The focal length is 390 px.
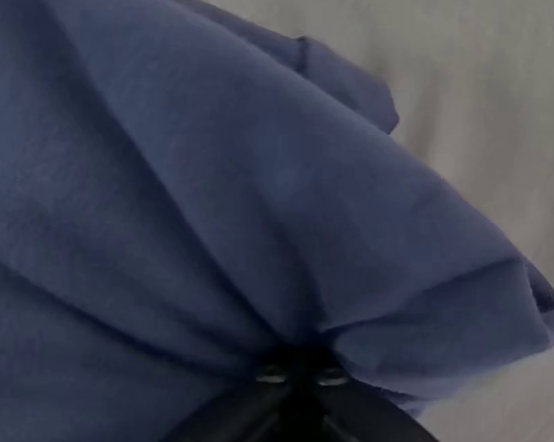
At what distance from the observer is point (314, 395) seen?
87 millimetres

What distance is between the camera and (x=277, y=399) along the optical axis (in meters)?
0.085

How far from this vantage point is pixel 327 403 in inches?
3.22

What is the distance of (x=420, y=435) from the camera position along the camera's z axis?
67mm
